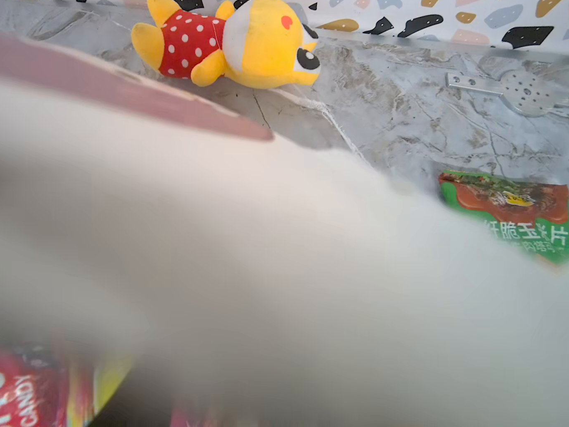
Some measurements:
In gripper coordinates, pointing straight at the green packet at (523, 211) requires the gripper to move down.
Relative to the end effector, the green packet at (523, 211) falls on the right.
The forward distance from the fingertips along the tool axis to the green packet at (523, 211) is 17 cm.
